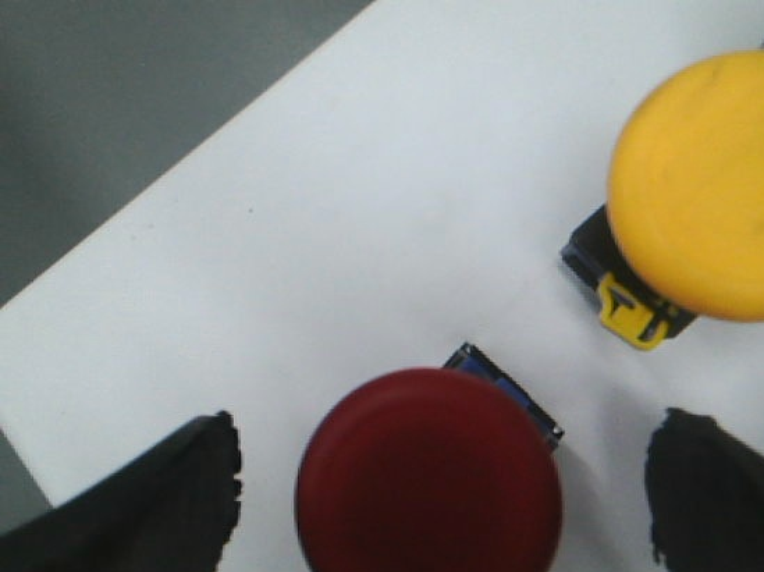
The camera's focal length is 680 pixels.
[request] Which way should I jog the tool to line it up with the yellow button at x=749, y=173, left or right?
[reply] Right.
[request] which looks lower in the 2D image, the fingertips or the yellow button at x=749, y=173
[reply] The fingertips.
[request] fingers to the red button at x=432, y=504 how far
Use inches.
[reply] 0.9 in.
